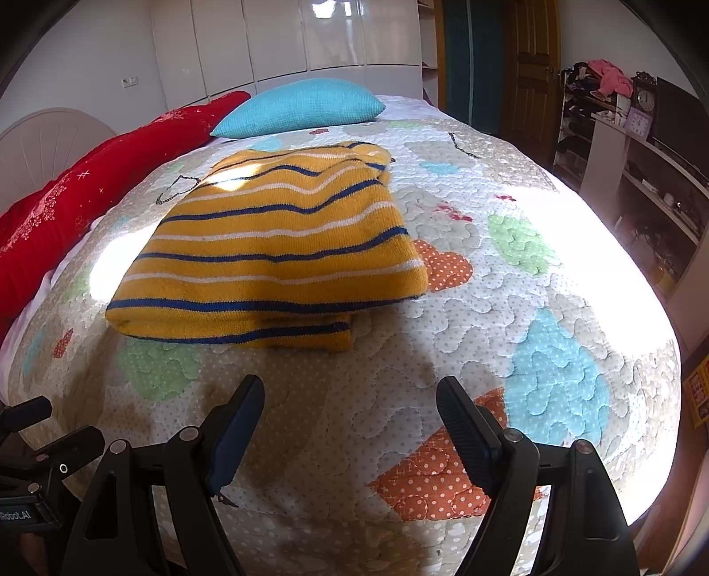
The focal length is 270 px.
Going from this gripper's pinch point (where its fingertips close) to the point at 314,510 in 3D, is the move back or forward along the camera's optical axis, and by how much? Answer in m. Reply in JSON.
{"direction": "back", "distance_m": 0.027}

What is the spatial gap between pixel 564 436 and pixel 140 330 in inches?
10.96

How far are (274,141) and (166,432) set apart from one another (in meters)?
0.57

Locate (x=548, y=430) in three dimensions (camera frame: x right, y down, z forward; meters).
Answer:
(0.106, 0.067, 0.105)

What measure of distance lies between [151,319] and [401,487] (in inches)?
6.95

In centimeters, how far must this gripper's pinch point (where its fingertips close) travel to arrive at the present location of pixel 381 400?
2.0

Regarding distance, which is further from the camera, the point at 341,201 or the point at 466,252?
the point at 466,252

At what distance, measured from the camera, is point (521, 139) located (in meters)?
1.96

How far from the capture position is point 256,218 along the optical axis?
0.18m

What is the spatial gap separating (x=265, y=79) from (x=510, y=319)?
2.32 m

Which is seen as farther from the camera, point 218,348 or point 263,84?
point 263,84

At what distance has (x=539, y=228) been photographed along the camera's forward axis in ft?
0.71

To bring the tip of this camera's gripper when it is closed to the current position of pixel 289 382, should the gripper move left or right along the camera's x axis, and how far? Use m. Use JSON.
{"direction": "left", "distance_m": 0.035}

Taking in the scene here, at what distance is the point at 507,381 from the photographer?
0.416 feet

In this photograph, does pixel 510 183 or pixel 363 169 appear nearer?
pixel 363 169

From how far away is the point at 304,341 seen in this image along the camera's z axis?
150 millimetres

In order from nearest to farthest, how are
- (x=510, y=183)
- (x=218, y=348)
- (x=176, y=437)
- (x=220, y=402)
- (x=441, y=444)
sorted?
(x=176, y=437)
(x=441, y=444)
(x=220, y=402)
(x=218, y=348)
(x=510, y=183)

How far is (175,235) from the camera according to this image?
0.17m

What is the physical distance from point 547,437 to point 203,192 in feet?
0.99

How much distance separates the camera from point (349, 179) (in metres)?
0.17

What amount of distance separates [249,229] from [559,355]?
0.22m

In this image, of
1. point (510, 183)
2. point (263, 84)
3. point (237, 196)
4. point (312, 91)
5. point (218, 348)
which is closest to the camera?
point (218, 348)

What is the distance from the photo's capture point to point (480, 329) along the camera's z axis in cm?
15.1

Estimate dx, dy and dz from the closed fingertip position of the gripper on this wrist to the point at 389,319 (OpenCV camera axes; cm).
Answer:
(2.3, -2.8, 3.5)

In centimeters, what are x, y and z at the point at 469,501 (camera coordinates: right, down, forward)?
(5.6, 9.4, 9.5)

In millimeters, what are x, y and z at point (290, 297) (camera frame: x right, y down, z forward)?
(-32, -4, 144)

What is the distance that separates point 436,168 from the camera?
0.32m
